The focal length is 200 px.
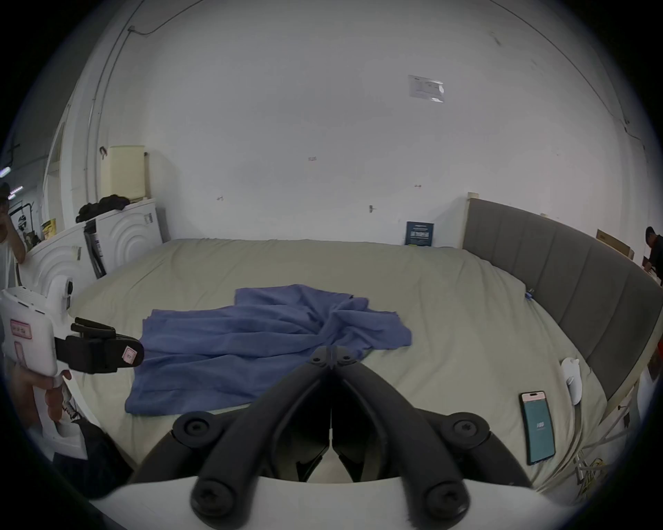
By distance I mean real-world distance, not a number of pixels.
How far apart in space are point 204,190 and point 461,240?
1793 millimetres

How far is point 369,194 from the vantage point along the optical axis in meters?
1.076

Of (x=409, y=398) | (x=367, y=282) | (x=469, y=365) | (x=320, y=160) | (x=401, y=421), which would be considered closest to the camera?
(x=401, y=421)

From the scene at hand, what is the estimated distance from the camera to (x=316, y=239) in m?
1.214

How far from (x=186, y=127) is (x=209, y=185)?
1.800ft

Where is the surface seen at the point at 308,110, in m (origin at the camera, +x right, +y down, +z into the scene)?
(-0.136, -0.900, 0.904)

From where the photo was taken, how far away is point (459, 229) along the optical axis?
3.552 ft

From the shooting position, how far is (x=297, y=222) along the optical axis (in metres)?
1.182

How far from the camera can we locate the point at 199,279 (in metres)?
0.630

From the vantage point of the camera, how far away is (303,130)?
95.8cm

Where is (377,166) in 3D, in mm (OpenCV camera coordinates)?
(260, -565, 1008)

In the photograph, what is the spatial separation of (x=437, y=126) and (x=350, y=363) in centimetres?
131.1

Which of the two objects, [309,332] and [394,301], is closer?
[309,332]

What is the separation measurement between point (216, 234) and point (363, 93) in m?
1.347

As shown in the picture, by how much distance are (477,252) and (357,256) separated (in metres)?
0.641

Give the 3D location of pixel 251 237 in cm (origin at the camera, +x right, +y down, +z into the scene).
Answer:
(-54.5, -19.1, 125.0)

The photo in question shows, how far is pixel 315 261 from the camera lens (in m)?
0.829

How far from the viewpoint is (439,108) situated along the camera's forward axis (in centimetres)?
80.1

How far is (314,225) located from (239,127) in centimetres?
83.4

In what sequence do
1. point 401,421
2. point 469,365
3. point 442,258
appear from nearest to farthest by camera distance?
point 401,421 → point 469,365 → point 442,258

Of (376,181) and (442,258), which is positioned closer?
(442,258)

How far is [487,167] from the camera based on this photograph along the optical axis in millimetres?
891

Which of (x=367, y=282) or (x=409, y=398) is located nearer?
(x=409, y=398)
